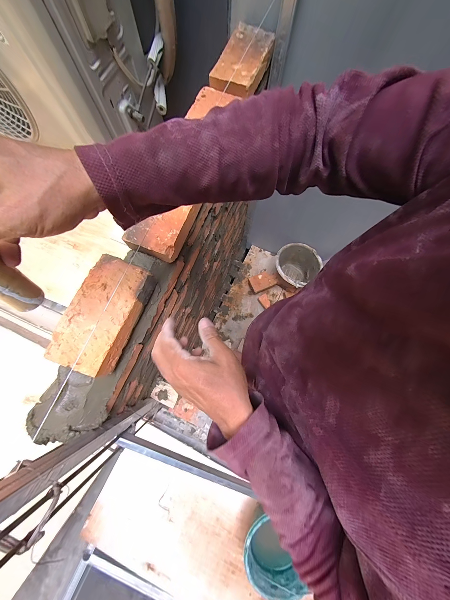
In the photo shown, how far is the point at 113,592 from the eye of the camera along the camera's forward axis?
3.008ft

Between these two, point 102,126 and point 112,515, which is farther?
point 112,515

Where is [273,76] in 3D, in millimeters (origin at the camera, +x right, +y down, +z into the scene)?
(129, -595, 596)

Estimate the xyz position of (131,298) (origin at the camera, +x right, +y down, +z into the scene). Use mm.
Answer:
(-154, -3, 366)

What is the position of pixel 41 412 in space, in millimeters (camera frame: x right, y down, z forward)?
(-295, 181, 359)

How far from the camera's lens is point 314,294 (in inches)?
12.24

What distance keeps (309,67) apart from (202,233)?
48.1cm

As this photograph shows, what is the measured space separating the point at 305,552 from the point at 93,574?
4.206ft

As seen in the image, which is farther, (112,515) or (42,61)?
(112,515)

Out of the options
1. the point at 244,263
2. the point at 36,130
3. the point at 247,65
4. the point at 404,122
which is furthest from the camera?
the point at 244,263

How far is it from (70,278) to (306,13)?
0.958 m

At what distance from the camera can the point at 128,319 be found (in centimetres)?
36.5

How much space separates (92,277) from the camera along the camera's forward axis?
37.6 cm

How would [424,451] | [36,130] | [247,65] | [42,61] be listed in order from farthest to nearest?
[36,130] → [247,65] → [42,61] → [424,451]

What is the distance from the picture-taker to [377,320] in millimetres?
183

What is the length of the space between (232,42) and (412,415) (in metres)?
0.786

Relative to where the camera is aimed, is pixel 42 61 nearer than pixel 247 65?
Yes

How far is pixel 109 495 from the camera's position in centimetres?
100.5

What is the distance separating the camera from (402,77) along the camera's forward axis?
0.196 metres

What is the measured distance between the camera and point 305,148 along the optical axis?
22.4 cm

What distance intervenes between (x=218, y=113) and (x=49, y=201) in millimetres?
164

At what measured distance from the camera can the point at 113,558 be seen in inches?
36.65

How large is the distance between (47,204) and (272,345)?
0.926 feet
